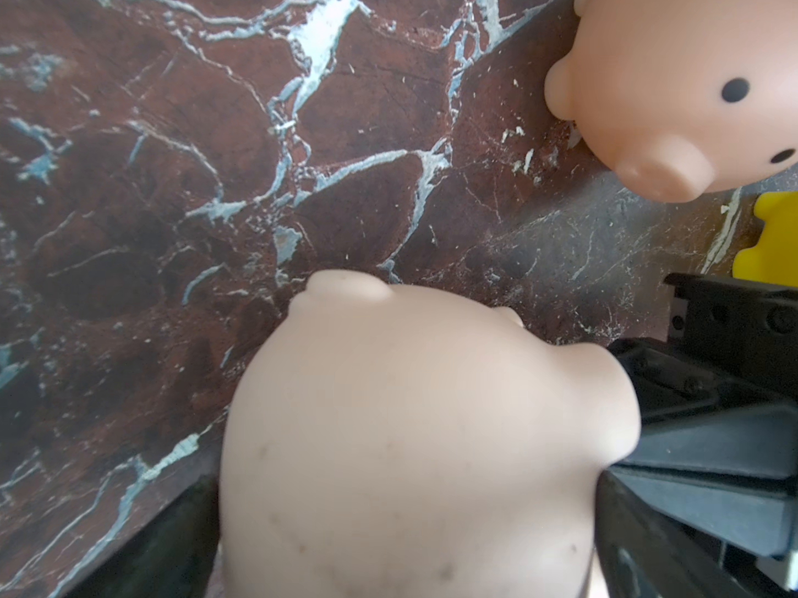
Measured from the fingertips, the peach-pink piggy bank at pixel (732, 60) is 15.8 cm away.
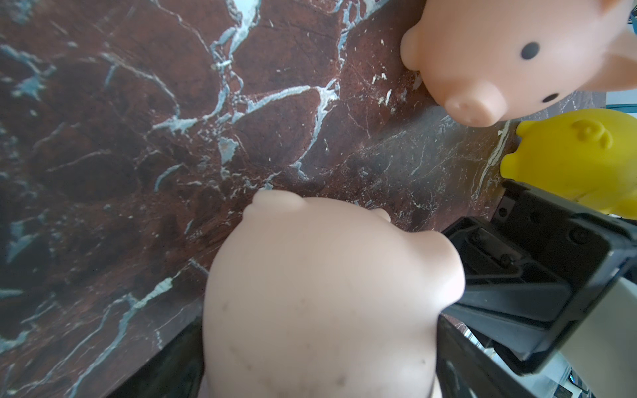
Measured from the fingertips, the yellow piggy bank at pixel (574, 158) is 29.4 cm away.
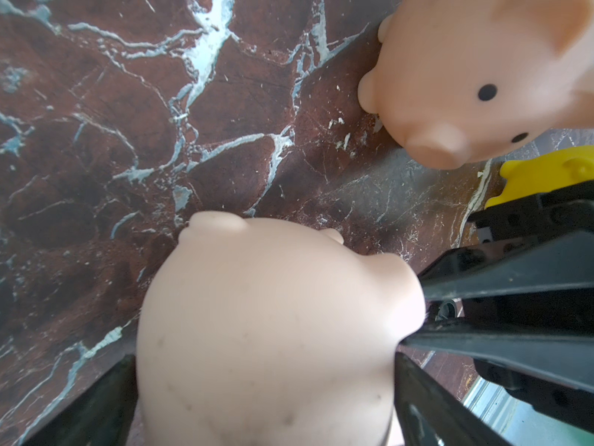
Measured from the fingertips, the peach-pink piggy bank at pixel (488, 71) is 15.8 cm away.
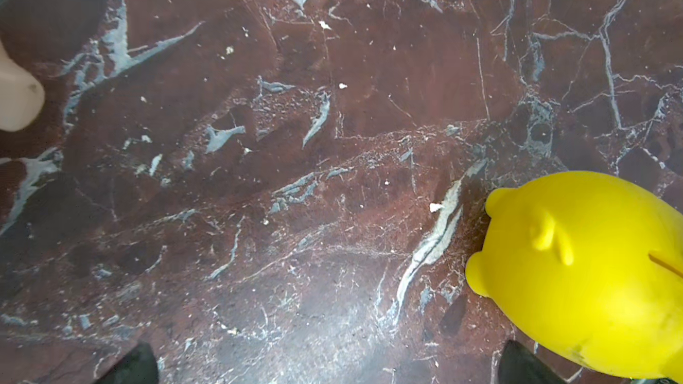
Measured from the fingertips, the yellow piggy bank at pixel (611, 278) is 14.6 cm away.
